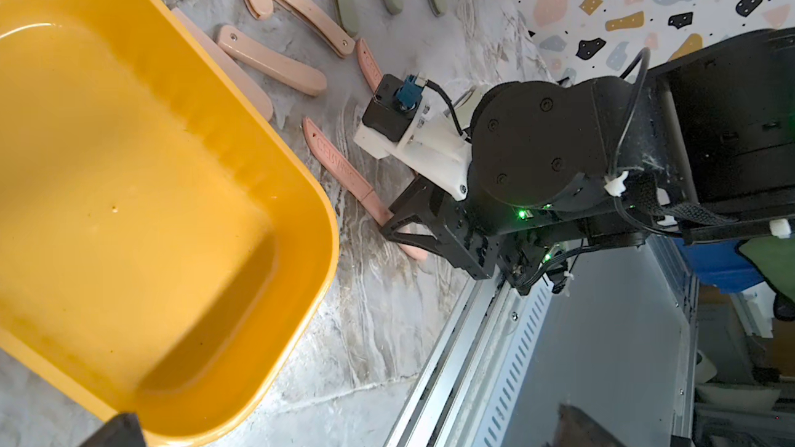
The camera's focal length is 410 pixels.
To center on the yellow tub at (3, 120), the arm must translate left.
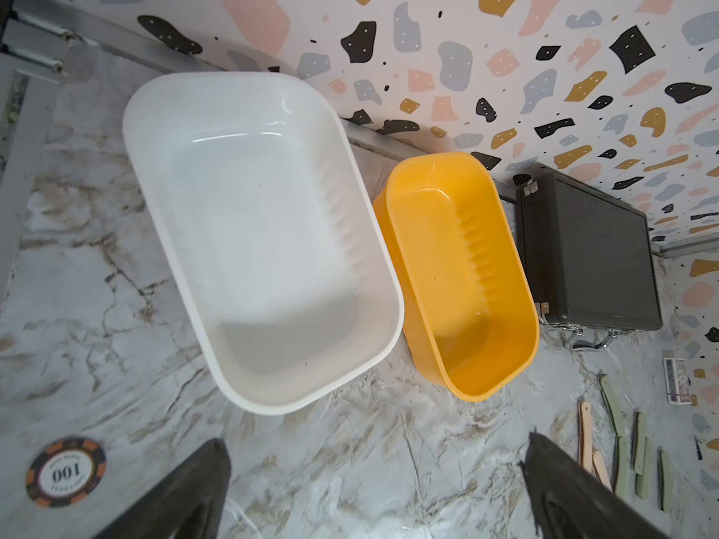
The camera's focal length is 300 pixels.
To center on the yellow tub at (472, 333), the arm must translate right.
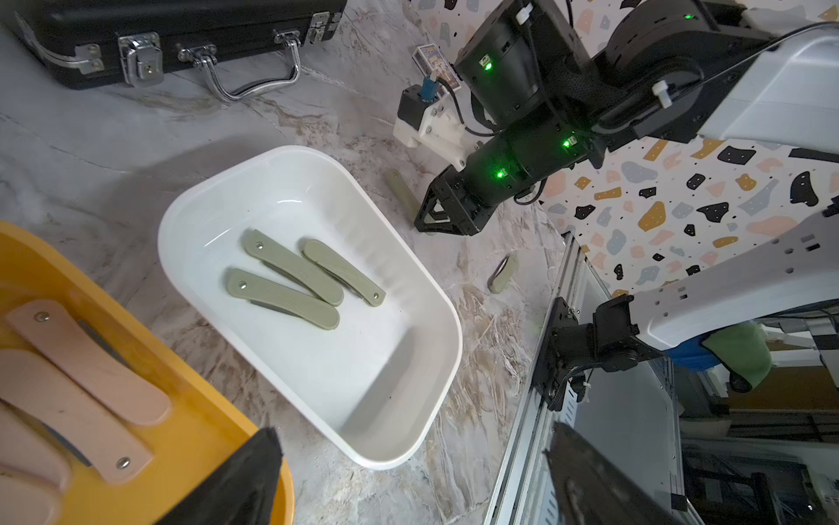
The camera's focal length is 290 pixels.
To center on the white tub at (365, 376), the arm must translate left.
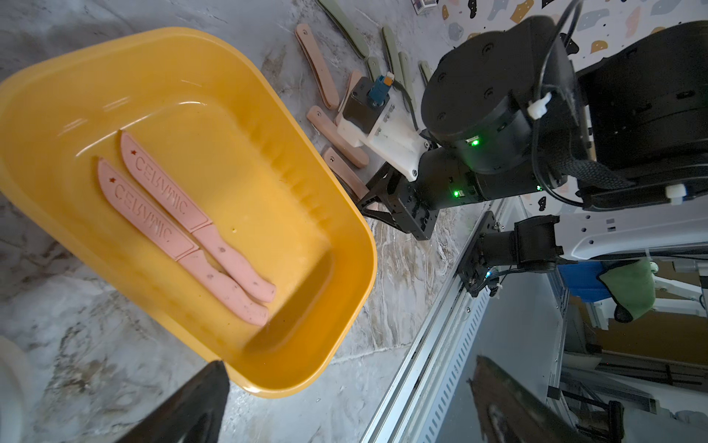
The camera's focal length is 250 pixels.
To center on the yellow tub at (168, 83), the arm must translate left.
